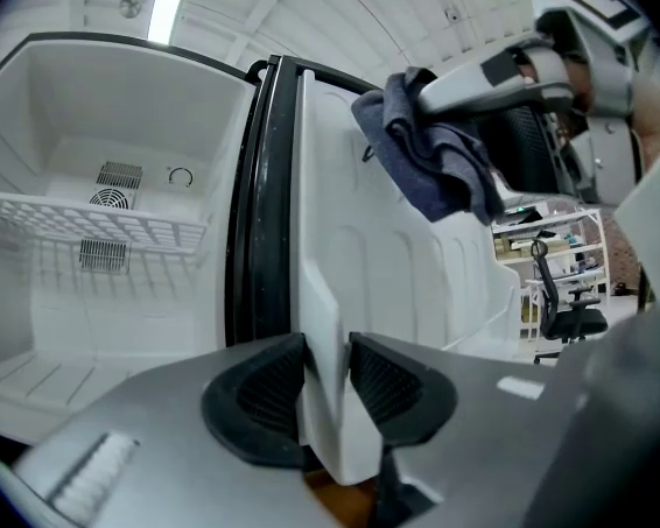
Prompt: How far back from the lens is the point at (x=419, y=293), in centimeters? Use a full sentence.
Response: From where the picture was taken, the point at (x=419, y=293) is about 16.6cm away.

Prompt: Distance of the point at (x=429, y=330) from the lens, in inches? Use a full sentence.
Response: The point at (x=429, y=330) appears at a camera distance of 6.7in.

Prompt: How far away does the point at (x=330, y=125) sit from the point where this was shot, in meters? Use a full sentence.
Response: Seen from the camera, the point at (x=330, y=125) lies at a depth of 0.145m.

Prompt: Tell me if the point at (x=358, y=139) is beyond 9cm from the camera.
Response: Yes.

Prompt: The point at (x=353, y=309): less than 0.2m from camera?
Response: Yes.

